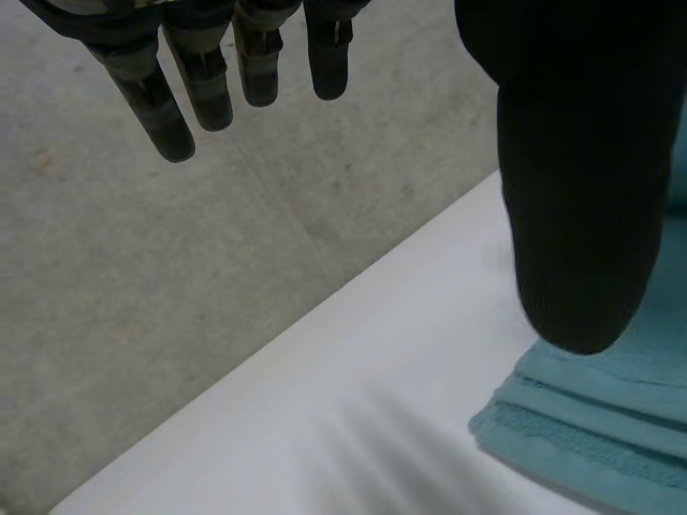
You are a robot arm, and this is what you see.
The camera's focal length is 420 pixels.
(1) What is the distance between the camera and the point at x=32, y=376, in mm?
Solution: Approximately 585 mm.
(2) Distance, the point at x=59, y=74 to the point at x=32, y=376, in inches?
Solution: My estimate is 16.7 in.
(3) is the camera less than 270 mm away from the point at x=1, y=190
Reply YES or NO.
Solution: NO
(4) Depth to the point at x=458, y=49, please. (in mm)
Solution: Maybe 800 mm.
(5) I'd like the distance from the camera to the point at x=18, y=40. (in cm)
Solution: Approximately 56.3 cm.
